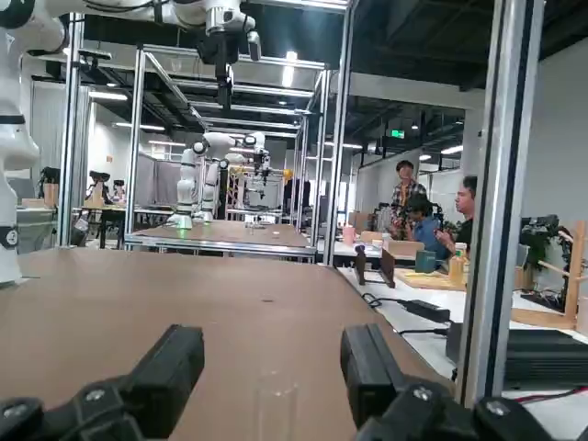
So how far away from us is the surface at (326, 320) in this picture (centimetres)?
Around 82.5 cm
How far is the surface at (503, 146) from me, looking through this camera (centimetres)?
Around 42.3 cm
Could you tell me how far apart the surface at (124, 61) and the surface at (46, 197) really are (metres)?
Around 2.088 m
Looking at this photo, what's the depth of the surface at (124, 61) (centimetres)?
Around 473.7 cm
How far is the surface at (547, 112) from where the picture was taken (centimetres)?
Around 425.6 cm
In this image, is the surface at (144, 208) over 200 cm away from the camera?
Yes
